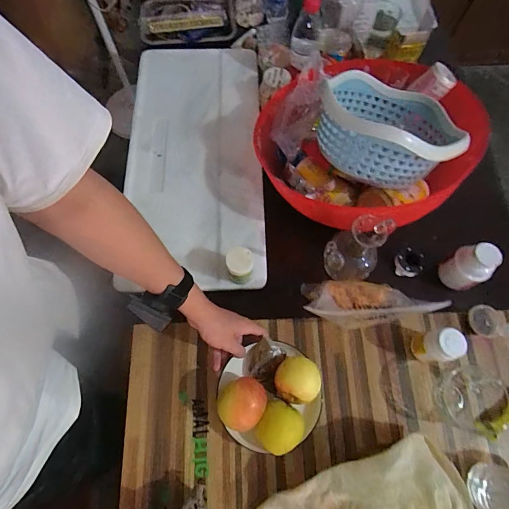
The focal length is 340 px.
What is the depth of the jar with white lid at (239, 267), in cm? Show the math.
Opposite edges: (239, 246), (239, 284)
Physical span ~ 6.9 cm
Span in the image = 284 - 246 = 38 px
Distance from the camera = focal length * physical span / span in the image = 340 * 6.9 / 38 = 61.7 cm
